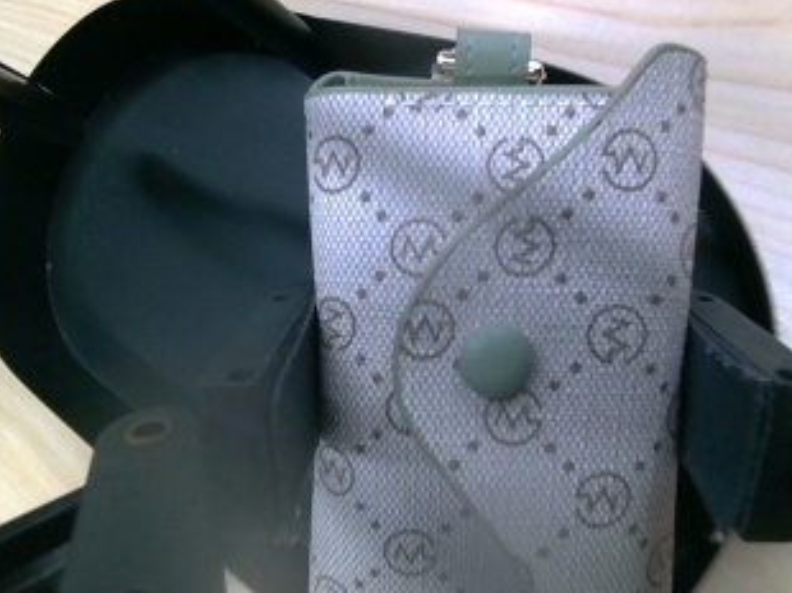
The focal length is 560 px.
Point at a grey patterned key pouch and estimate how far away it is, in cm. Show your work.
Pixel: (502, 190)
Edge pixels: (318, 311), (685, 311)
Size in the image = 685 − 318 = 367 px
Physical size ≈ 5.3 cm
Depth = focal length × physical size / size in the image = 560 × 5.3 / 367 = 8.1 cm
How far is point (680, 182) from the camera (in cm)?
7.4
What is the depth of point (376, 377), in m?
0.080
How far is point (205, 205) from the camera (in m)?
0.213
